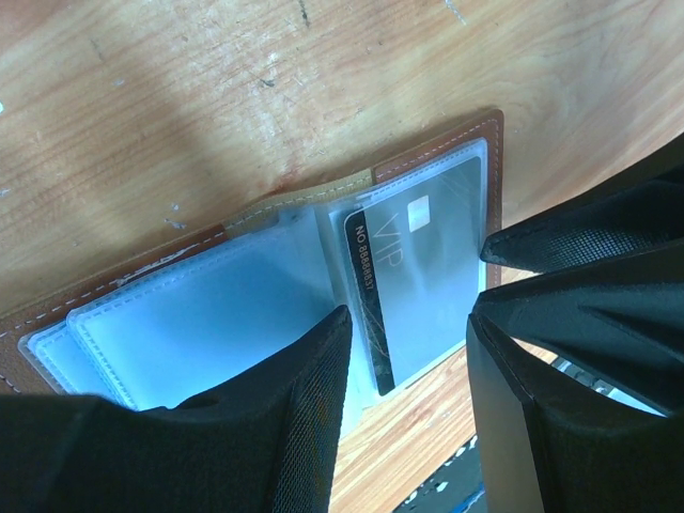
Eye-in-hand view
**distance gripper fingertips→the card holder at (x=260, y=269)?**
5.0 centimetres

